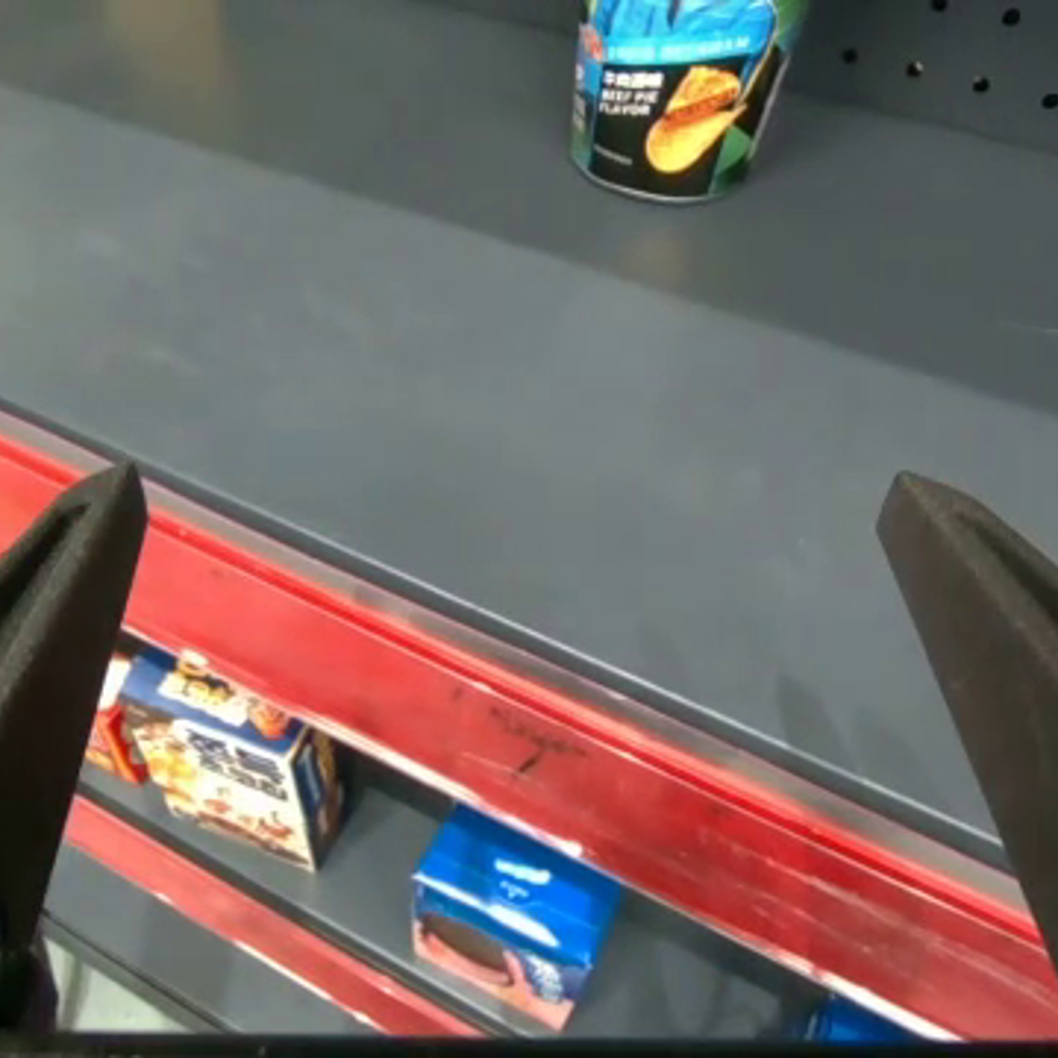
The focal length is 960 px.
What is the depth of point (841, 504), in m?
0.272
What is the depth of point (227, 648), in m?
0.291
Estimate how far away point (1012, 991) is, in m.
0.225
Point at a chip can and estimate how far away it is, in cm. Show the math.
Position in the image: (680, 63)
Opposite edges: (574, 101), (771, 101)
Size in pixels = 771 − 574 = 197 px
Physical size ≈ 6.8 cm
Depth = focal length × physical size ÷ size in pixels = 960 × 6.8 ÷ 197 = 33.1 cm
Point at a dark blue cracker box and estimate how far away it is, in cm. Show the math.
Position in the image: (518, 906)
Opposite edges: (417, 870), (594, 958)
Size in pixels = √((594 − 417)² + (958 − 870)²) = 198 px
Physical size ≈ 9.7 cm
Depth = focal length × physical size ÷ size in pixels = 960 × 9.7 ÷ 198 = 47.0 cm
